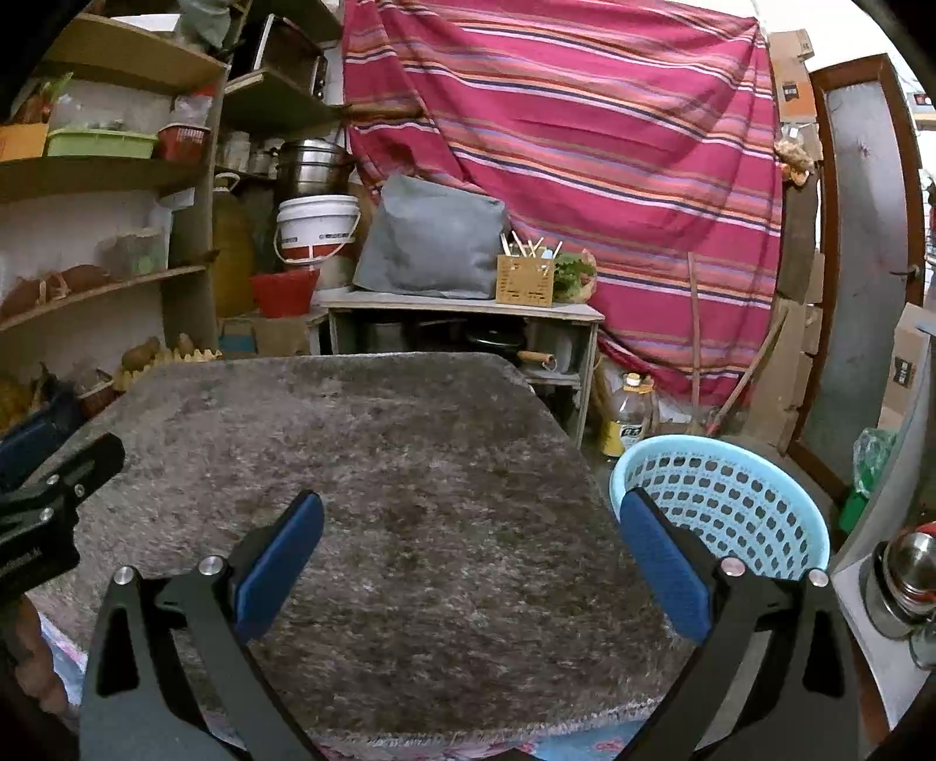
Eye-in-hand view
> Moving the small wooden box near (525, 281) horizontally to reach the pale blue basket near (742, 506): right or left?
right
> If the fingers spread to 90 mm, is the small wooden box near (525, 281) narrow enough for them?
No.
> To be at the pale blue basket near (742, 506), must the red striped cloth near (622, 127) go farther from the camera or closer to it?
closer
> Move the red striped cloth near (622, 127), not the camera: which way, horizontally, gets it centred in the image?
left
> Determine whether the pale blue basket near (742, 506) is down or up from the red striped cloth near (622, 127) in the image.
down
